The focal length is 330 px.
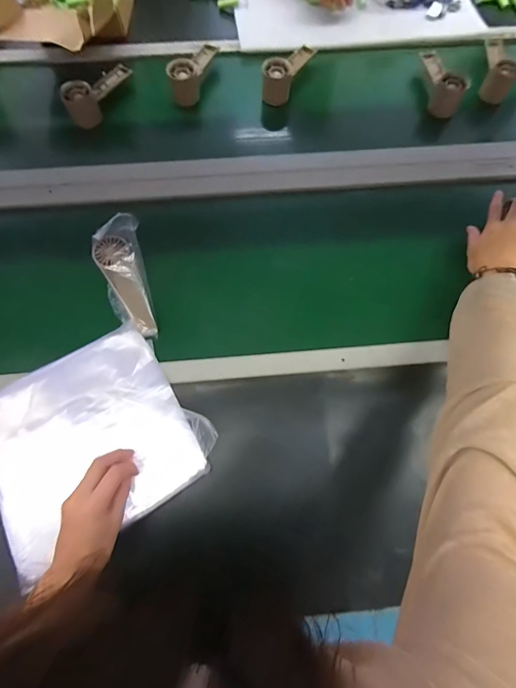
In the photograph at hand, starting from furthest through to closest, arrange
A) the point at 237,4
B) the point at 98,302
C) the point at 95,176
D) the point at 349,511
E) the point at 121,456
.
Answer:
the point at 237,4 → the point at 98,302 → the point at 95,176 → the point at 349,511 → the point at 121,456

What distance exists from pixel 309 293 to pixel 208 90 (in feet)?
1.777

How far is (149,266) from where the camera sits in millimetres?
509

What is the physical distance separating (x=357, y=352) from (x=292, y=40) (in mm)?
719

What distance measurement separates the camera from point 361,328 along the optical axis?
53.6cm

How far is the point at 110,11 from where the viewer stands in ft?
2.094

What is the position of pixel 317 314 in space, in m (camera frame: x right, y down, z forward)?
(0.096, -0.047, 0.530)

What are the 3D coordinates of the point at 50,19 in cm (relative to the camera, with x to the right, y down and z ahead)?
(-44.7, -69.9, 71.0)

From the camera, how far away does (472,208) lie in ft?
1.983

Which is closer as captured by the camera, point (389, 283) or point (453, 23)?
point (389, 283)

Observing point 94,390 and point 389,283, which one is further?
point 389,283

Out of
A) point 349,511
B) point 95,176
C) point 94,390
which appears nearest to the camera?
point 94,390

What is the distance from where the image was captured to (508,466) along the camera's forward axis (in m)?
0.268

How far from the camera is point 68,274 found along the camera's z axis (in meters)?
0.582

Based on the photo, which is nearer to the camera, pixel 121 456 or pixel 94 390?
pixel 121 456

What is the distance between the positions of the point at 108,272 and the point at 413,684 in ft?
1.728

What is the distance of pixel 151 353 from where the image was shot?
476 millimetres

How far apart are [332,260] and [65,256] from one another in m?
0.459

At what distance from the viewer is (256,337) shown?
51.2 centimetres

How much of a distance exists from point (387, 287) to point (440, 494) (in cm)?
32.9

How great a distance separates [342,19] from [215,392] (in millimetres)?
882

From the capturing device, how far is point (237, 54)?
2.302 feet

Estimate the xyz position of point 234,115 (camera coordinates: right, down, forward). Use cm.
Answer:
(-5.5, -54.3, 78.4)
